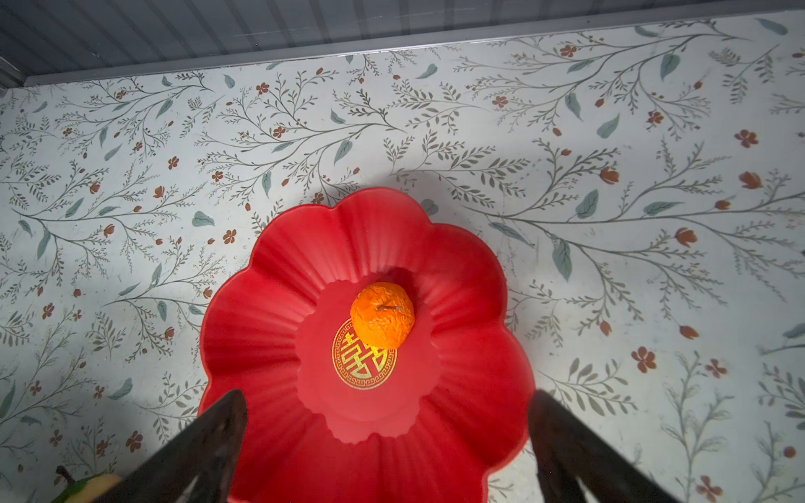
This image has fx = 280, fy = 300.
1. Need the left-right offset of the gold Chinese sign at (364,361) wrt the fingertips.
Left 19 mm
2. remaining gripper advance to the gold Chinese sign at (364,361)?
(1) 119 mm
(2) 251 mm
(3) 82 mm
(4) 173 mm
1
